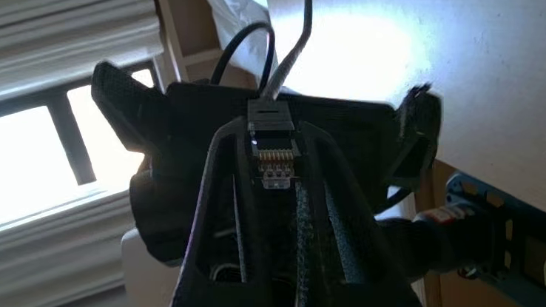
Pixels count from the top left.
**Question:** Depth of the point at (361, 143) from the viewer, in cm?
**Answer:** About 20.9 centimetres

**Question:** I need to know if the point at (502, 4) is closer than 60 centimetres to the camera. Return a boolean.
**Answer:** True

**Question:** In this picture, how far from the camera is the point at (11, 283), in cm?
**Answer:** About 244.9 centimetres

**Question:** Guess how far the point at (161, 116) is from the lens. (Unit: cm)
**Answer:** About 21.0 centimetres

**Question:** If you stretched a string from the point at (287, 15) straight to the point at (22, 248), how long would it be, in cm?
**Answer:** About 212.4 centimetres

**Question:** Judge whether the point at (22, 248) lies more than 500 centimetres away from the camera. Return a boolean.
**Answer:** False

